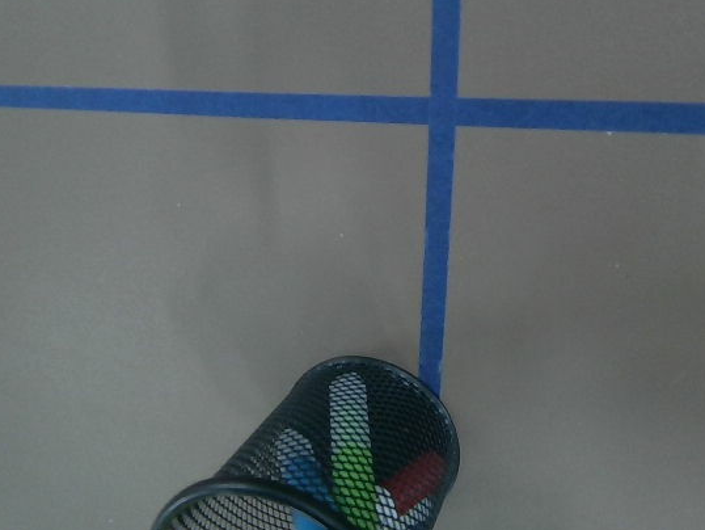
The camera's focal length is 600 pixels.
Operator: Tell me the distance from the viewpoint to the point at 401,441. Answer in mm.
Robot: approx. 221 mm
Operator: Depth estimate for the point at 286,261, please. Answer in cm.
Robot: approx. 26.2 cm
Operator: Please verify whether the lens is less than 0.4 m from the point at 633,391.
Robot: yes
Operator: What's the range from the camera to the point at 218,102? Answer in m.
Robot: approx. 0.251 m
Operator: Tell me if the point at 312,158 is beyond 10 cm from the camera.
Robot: yes
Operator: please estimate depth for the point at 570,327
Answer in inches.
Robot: approx. 8.9 in
